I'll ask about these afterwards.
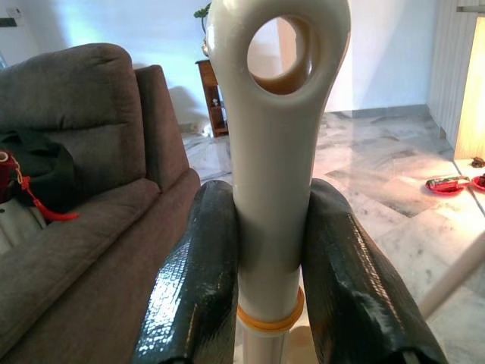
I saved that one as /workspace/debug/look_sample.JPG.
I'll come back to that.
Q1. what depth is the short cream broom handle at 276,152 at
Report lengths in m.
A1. 0.067

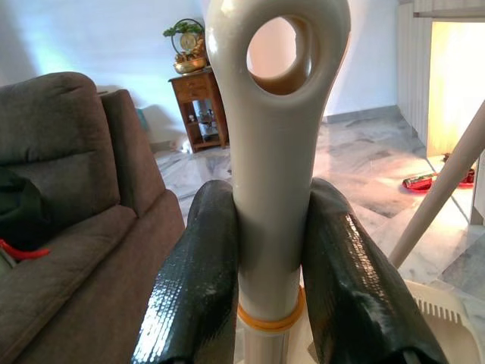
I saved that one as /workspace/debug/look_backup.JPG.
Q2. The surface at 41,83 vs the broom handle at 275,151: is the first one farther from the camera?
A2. Yep

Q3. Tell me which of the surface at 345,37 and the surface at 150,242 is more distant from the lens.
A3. surface at 150,242

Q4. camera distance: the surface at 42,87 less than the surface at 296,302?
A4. Nope

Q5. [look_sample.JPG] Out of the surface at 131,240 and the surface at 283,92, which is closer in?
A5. surface at 283,92

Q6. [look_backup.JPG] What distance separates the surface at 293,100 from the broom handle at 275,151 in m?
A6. 0.012

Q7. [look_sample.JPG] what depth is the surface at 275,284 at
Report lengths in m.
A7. 0.091

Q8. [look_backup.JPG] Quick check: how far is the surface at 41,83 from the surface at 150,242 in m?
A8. 0.530

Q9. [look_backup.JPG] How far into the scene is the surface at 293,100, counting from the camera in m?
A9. 0.062

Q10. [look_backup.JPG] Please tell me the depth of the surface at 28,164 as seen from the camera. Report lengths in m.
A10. 0.837

